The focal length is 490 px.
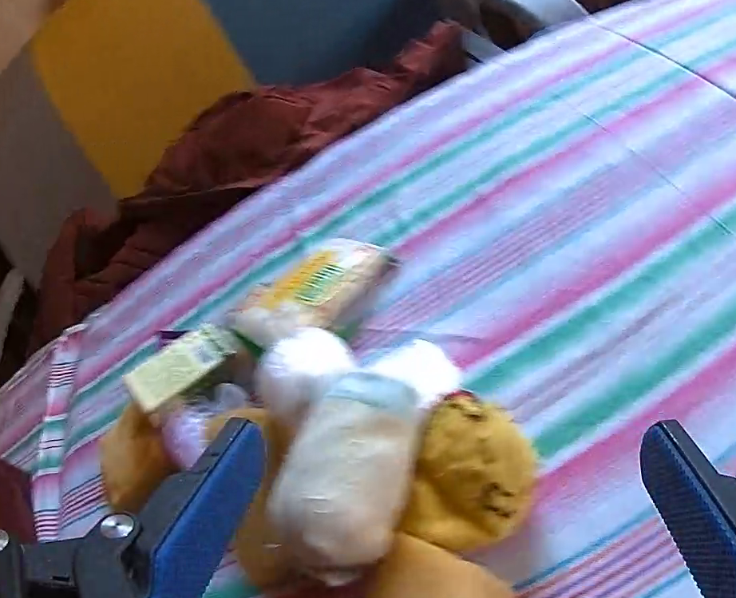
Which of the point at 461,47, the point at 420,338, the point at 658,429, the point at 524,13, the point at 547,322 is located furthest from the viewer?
the point at 461,47

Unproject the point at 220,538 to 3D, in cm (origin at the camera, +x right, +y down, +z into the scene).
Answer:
(-3.3, 5.0, 9.2)

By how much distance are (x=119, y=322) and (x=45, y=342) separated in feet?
0.929

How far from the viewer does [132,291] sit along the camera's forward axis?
0.483 m

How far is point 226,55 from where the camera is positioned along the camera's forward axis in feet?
2.667

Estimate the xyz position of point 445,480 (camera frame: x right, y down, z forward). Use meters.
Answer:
(0.025, 0.064, 0.163)

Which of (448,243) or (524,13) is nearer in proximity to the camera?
(448,243)

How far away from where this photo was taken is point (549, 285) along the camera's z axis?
250 mm

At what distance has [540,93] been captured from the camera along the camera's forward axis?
351 mm

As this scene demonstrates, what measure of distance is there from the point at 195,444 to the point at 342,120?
374 millimetres

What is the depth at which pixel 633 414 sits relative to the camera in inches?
7.41

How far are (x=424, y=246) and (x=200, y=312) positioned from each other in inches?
7.81

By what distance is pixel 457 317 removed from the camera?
0.269 m

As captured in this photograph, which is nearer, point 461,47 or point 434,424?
point 434,424

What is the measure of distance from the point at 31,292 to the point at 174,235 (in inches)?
31.42

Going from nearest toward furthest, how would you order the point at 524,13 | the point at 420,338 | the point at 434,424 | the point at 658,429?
the point at 658,429 < the point at 434,424 < the point at 420,338 < the point at 524,13

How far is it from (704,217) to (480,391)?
0.517ft

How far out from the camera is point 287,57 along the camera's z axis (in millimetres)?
830

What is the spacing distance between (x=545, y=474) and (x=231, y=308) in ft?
0.872

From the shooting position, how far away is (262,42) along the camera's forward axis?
808 mm

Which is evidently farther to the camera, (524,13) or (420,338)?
(524,13)

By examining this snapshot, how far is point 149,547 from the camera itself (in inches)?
2.82

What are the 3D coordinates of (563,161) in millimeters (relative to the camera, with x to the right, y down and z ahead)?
(127, -91, 297)
